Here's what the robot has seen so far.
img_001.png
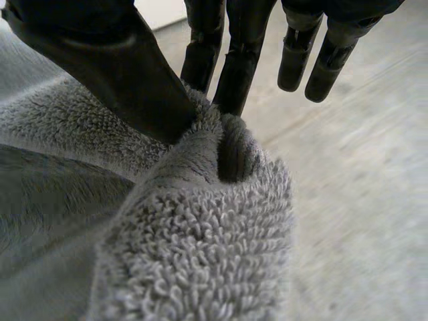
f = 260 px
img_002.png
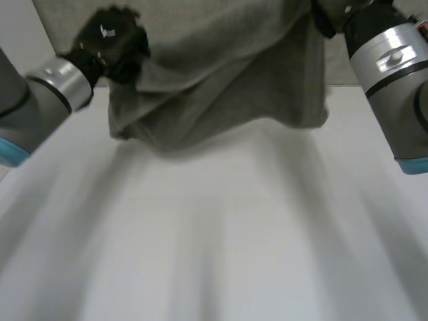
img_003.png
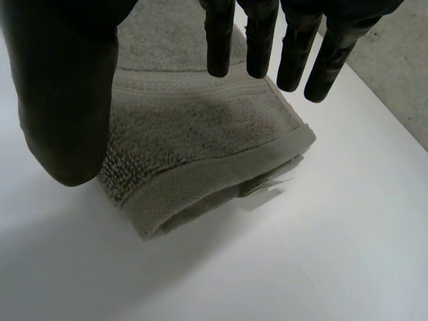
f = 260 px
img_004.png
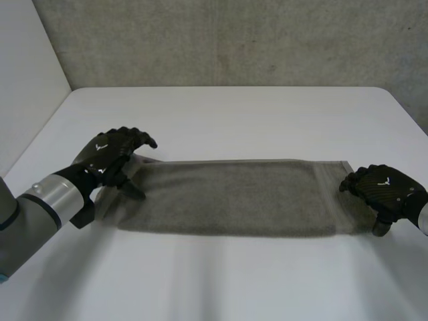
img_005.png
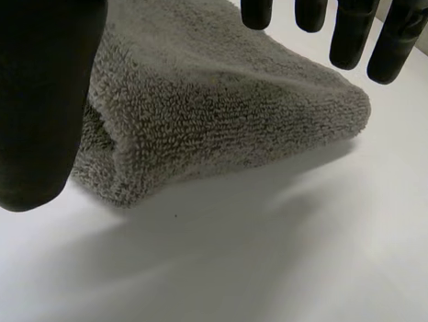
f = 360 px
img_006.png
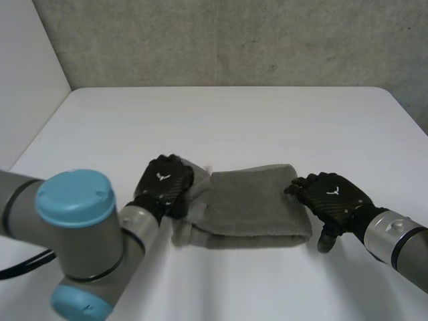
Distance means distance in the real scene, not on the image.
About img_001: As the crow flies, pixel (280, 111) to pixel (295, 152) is 137 mm.
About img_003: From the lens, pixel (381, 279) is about 243 mm away.
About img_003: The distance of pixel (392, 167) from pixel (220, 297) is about 343 mm.
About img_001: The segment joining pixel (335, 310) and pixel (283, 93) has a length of 568 mm.
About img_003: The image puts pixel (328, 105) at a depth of 374 mm.
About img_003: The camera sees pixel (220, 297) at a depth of 175 mm.
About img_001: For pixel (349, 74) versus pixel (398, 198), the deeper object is pixel (349, 74).
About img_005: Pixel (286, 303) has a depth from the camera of 165 mm.
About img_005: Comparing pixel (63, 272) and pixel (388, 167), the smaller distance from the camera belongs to pixel (63, 272).
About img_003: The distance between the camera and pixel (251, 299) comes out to 183 mm.
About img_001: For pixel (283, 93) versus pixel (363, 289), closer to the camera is pixel (363, 289).
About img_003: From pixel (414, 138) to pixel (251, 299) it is 576 mm.
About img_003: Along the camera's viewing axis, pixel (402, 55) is 542 mm out.
